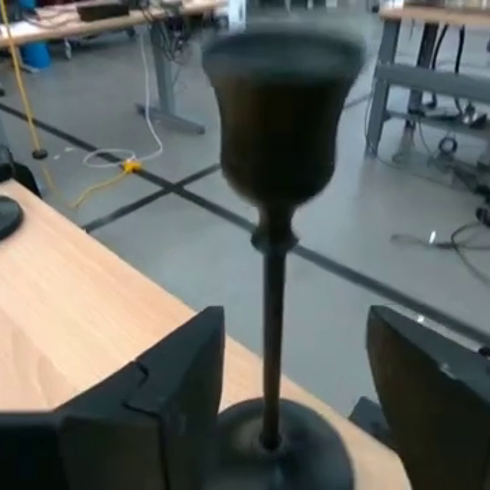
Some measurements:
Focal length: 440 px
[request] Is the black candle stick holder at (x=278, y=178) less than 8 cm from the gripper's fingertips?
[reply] Yep
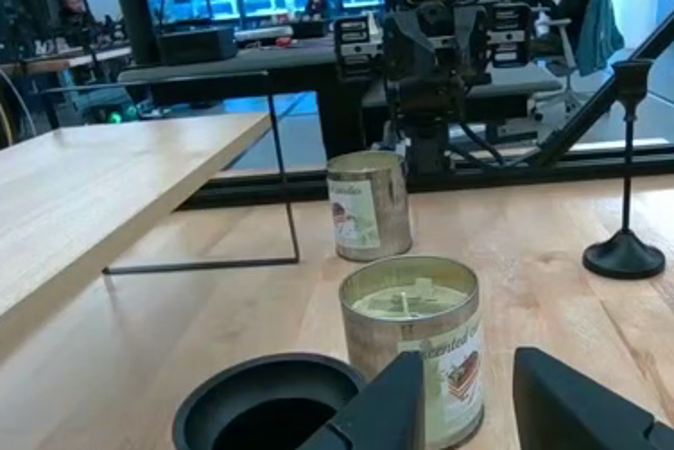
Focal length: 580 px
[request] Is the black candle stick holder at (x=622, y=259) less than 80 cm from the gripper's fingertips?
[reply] Yep
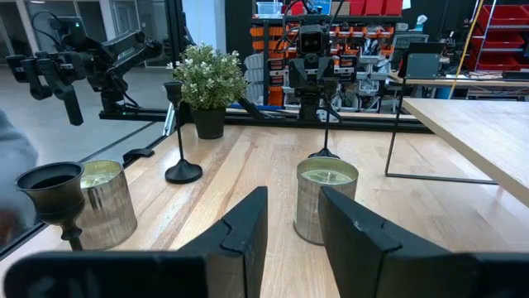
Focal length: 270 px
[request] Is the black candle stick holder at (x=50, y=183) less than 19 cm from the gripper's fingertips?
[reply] Yep
